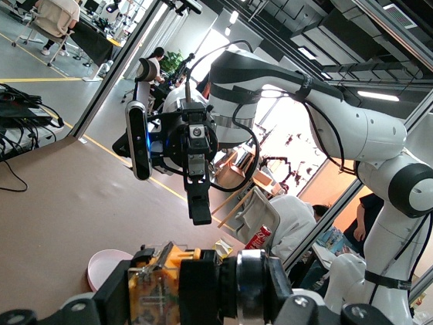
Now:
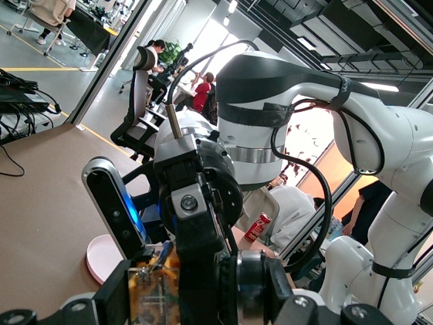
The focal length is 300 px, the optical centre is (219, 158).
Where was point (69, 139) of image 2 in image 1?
[72, 152]
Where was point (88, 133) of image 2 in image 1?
[90, 145]
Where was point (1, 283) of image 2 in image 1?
[2, 301]
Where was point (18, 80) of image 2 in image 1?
[23, 95]
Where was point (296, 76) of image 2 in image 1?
moved
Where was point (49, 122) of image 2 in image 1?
[52, 135]
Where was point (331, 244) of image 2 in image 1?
[330, 259]
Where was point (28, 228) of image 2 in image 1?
[30, 244]
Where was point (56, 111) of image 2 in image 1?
[59, 125]
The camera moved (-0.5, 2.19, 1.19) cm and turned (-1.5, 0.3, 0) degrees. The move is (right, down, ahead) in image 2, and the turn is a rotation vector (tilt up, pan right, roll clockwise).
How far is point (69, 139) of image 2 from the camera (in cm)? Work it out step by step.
Match in image 1: (72, 152)
Lens distortion: small
Without the rotation = (72, 152) rotated by (1.5, -0.3, 0) degrees = (70, 144)
Parallax in y = 144 − 139 = 5 px, too small to triangulate
Depth by eye ≈ 120.8 cm
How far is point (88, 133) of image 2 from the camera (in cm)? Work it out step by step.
Match in image 1: (90, 145)
Lens distortion: small
Without the rotation = (90, 145) rotated by (1.5, -0.3, 0) degrees = (88, 137)
Parallax in y = 137 − 133 = 4 px, too small to triangulate
Depth by eye ≈ 137.4 cm
